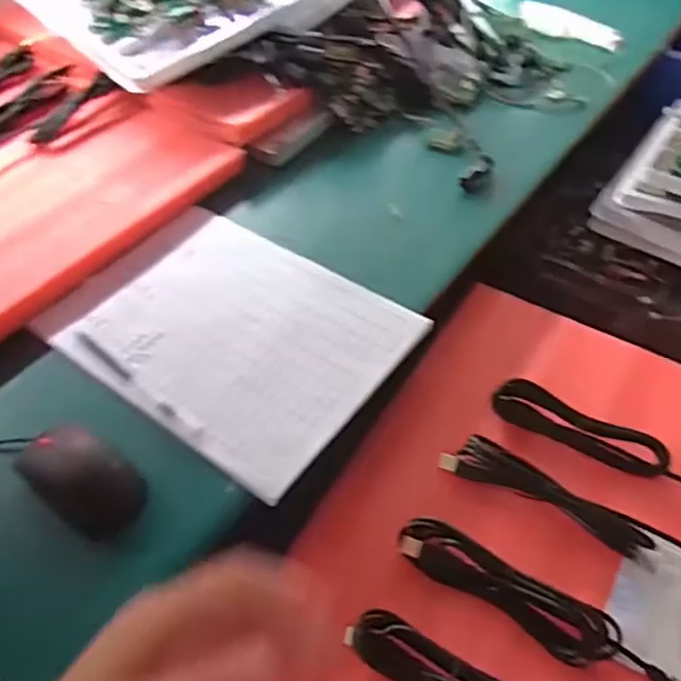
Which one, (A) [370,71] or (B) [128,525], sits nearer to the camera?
(B) [128,525]

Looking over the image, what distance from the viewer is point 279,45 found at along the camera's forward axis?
2.318 feet

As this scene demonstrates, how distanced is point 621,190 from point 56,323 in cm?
59.2

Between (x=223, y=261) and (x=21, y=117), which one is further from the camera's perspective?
(x=21, y=117)

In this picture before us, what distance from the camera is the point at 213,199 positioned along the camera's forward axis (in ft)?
2.170

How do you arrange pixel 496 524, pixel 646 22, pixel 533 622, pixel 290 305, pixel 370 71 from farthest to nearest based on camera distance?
pixel 646 22, pixel 370 71, pixel 290 305, pixel 496 524, pixel 533 622

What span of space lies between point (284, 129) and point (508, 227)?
29.5cm

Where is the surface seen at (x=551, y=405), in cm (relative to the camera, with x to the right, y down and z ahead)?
(17.8, 5.5, 53.8)

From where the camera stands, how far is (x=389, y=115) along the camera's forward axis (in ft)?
2.482

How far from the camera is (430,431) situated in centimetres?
54.5

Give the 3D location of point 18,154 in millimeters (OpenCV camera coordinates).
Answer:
(-343, -199, 674)

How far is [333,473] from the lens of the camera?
1.684ft

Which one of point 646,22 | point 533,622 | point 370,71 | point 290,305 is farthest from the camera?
point 646,22

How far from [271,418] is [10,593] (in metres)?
0.209

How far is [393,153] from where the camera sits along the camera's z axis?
0.722m

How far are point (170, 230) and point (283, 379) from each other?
0.708 feet

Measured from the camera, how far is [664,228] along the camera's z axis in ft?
2.278

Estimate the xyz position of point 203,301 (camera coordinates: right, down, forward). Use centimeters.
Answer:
(-12.3, -3.6, 57.0)

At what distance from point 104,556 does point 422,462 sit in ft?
0.823

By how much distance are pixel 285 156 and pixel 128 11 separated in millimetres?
237

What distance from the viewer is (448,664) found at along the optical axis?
419 millimetres

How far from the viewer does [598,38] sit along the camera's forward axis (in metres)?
0.849

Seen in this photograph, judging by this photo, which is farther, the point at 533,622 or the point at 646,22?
the point at 646,22
